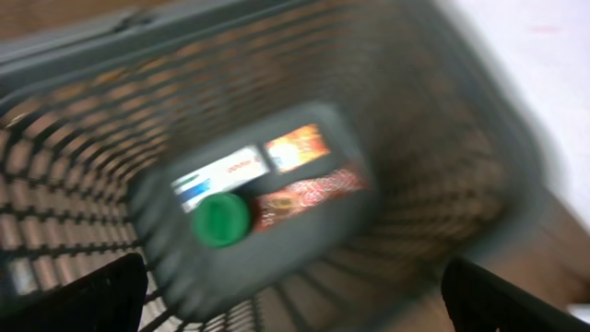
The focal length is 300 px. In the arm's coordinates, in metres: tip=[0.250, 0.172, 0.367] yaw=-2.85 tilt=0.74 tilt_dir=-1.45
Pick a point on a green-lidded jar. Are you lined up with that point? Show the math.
Green-lidded jar: pixel (219, 215)
Going straight down, the gripper lands at: (258, 255)
Error right in the picture ≈ -0.052 m
Error up in the picture ≈ 0.048 m
Picture right, in the arm's axes = (cos(yaw), sin(yaw)) = (cos(-2.85), sin(-2.85)) = (-0.958, -0.287)
Picture up, in the arm's axes = (-sin(yaw), cos(yaw)) = (0.287, -0.958)
Move = error right * picture right + error up * picture up = -0.052 * (-0.958, -0.287) + 0.048 * (0.287, -0.958) = (0.064, -0.031) m
Target = tip + move = (0.250, 0.172) + (0.064, -0.031) = (0.314, 0.141) m
Distance to move = sqrt(0.064^2 + (-0.031)^2) = 0.071 m
Lined up (within 0.02 m)? 0.071 >= 0.02, so no
